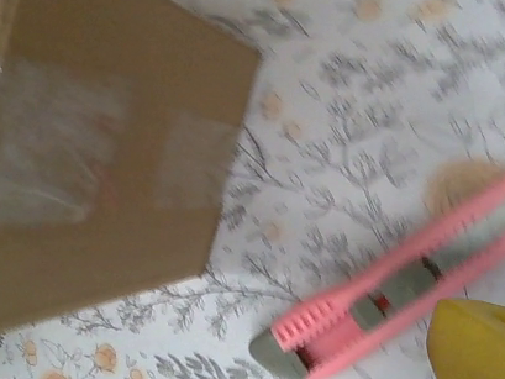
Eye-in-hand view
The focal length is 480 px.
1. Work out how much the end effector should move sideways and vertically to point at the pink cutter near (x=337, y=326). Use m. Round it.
right by 0.07 / down by 0.10
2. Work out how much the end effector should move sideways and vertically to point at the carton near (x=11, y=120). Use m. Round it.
left by 0.05 / up by 0.02
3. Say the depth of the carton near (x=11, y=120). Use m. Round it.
0.14
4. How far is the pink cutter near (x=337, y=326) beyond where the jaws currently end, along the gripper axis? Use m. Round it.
0.10
